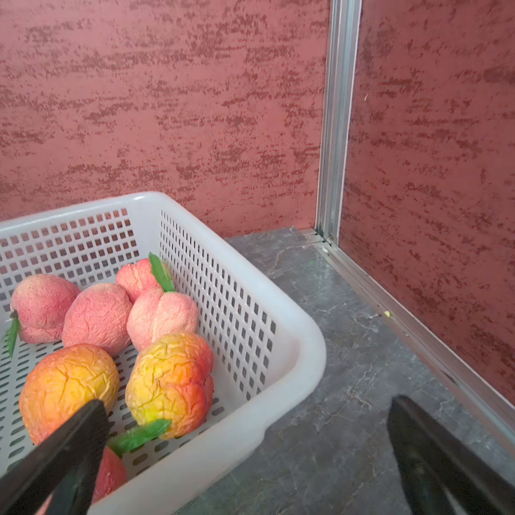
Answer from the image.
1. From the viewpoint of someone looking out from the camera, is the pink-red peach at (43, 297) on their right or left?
left
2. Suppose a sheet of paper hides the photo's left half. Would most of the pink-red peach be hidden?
yes
